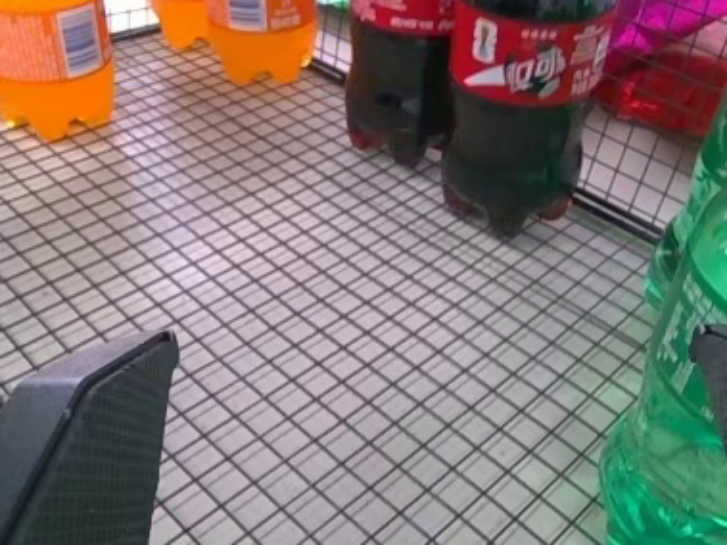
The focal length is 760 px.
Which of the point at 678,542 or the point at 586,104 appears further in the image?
the point at 586,104

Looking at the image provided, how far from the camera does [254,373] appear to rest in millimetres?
274

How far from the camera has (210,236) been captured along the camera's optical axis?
33.5cm

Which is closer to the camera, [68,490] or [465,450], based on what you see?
[68,490]

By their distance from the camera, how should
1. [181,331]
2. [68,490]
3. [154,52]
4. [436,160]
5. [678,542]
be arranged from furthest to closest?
[154,52], [436,160], [181,331], [678,542], [68,490]

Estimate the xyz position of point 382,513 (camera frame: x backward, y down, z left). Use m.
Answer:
(-0.233, 0.075, -0.006)

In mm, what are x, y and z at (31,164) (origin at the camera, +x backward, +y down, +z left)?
(-368, -52, 160)

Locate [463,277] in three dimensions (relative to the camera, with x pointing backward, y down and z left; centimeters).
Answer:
(-32.6, 0.2, -4.3)

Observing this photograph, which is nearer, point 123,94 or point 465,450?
point 465,450

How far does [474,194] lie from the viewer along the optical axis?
0.330 metres

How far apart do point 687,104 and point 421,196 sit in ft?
0.558

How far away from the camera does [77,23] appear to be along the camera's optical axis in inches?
13.97

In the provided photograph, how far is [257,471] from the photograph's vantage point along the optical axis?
24.2cm

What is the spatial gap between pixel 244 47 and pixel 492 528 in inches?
11.73

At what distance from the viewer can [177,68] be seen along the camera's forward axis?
46.1 centimetres

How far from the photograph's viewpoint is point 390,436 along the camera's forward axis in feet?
0.842

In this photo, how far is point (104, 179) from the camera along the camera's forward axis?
0.363 metres

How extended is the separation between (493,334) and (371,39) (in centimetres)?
14.2

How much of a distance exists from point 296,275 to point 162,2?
232mm

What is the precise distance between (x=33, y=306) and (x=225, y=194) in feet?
0.343

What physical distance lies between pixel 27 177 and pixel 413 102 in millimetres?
184

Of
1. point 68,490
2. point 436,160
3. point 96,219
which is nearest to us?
point 68,490

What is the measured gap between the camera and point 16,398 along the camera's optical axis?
0.077 metres
